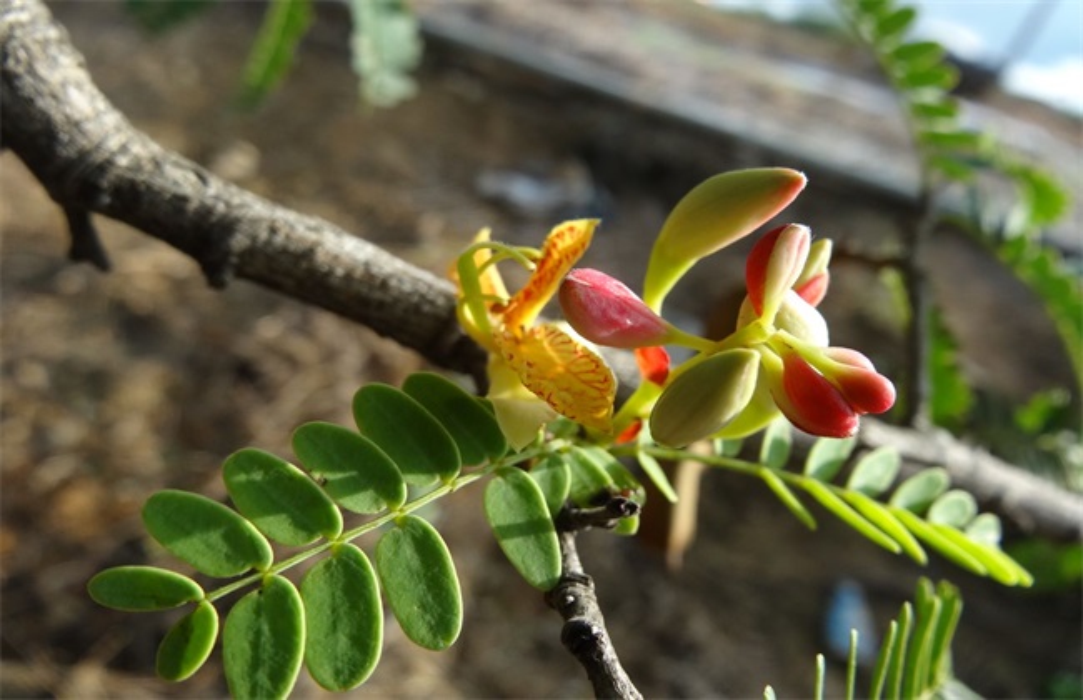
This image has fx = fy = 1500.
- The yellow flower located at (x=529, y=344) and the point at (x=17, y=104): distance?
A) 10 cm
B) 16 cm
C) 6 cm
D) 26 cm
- C)
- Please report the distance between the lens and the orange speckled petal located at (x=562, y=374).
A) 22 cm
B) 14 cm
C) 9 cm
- B)
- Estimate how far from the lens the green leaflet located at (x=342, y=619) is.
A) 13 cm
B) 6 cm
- A)
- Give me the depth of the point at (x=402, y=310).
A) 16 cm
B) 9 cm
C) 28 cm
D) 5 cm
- A)
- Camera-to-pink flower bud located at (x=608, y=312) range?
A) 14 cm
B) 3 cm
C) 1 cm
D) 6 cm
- A)
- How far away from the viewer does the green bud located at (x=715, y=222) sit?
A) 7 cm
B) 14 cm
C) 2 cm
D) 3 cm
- B)
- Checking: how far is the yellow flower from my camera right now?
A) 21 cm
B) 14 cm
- B)
